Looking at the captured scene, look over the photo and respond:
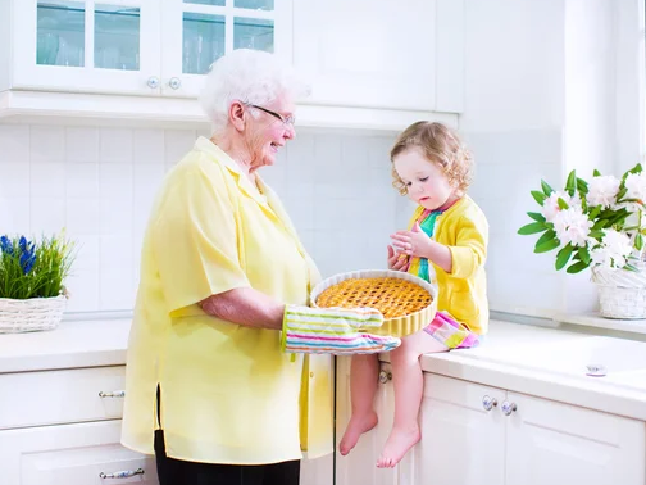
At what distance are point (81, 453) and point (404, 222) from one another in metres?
1.37

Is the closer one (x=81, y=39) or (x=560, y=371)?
(x=560, y=371)

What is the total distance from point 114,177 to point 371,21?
2.84ft

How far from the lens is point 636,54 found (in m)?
2.65

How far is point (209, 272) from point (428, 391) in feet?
2.18

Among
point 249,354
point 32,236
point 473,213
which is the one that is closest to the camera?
point 249,354

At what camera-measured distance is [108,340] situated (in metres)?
2.39

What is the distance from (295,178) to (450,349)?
3.28 ft

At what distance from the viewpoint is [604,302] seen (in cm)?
253

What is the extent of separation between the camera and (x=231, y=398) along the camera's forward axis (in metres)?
1.89

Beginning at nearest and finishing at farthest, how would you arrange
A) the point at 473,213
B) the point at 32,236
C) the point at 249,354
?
the point at 249,354
the point at 473,213
the point at 32,236

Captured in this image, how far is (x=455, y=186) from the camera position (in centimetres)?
229

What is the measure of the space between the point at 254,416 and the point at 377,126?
3.63ft

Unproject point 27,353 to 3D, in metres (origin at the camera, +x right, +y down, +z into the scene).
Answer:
(-0.67, 0.25, 2.17)

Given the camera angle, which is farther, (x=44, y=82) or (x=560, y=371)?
(x=44, y=82)

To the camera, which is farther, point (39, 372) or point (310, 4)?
point (310, 4)

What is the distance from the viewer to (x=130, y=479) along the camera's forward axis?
2315mm

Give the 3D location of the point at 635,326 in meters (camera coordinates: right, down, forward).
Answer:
(0.80, 0.21, 2.43)

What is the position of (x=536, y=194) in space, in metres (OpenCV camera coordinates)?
(0.57, -0.13, 2.55)

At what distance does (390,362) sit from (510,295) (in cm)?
66

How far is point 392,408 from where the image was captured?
2.29 meters

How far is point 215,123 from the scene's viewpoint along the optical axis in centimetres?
201

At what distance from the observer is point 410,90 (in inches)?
109
